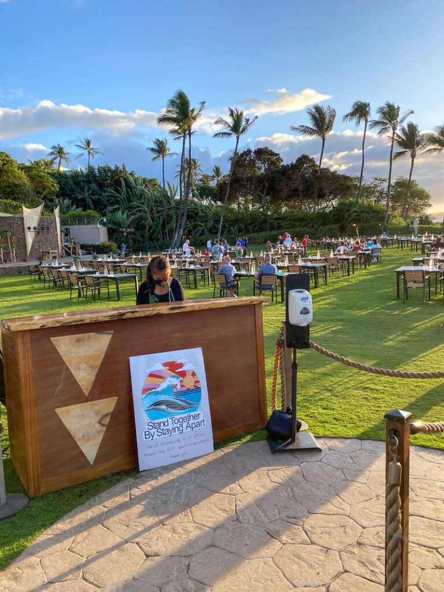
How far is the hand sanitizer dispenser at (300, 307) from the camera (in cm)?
309.6
